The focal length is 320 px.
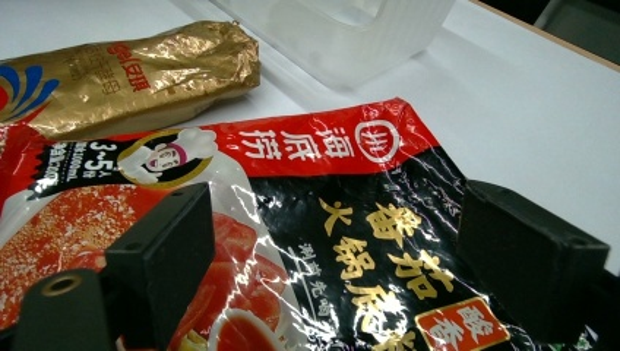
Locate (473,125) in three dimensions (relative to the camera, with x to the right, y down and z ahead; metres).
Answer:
(0.122, -0.038, 0.236)

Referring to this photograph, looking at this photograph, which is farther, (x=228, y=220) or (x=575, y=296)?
(x=228, y=220)

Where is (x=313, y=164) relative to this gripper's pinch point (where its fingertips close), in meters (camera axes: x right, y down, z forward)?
(-0.007, -0.012, 0.041)

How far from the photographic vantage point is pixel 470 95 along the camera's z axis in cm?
25.8

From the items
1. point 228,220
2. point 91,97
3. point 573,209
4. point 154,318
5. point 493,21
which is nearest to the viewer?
point 154,318

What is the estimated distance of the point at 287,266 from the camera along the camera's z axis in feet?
0.41

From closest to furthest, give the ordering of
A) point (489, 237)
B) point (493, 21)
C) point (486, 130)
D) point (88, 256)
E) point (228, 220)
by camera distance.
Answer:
point (489, 237) < point (88, 256) < point (228, 220) < point (486, 130) < point (493, 21)

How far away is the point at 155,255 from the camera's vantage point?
0.06 metres

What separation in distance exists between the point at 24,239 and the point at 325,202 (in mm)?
111

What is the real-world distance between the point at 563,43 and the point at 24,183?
51.5 centimetres

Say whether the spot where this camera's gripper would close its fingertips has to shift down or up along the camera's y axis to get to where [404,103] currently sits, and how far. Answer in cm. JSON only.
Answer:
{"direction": "up", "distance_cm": 4.9}

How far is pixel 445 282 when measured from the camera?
0.13 m

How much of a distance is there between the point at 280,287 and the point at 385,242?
0.05 m

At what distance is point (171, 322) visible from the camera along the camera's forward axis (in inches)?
2.65

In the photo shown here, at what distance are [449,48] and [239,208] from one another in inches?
10.74

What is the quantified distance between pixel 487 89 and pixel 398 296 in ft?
0.72

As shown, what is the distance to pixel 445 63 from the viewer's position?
285 millimetres

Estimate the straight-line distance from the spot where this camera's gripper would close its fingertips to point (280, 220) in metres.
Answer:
0.03

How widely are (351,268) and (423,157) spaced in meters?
0.07

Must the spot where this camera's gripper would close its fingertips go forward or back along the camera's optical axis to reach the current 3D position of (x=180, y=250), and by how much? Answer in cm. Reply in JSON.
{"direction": "back", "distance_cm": 4.0}

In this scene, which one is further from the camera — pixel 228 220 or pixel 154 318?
pixel 228 220

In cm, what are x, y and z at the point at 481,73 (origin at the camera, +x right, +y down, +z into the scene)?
(15.3, -9.0, 28.1)

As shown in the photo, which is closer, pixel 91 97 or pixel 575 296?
pixel 575 296

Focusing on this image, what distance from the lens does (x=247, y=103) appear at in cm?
22.0

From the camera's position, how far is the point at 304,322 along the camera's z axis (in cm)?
11.5

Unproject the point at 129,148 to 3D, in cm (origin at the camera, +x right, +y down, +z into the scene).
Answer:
(-7.9, -1.2, 13.9)

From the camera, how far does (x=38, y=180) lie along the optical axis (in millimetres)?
118
